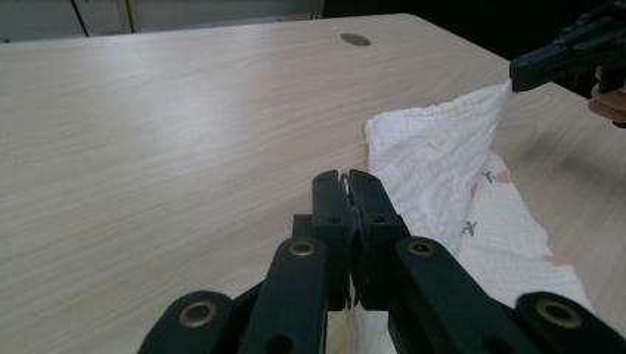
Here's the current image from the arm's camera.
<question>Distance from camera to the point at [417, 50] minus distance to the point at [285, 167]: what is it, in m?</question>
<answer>0.256 metres</answer>
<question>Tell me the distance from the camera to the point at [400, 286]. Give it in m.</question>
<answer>0.066 metres</answer>
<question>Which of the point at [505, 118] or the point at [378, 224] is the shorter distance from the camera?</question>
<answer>The point at [378, 224]</answer>
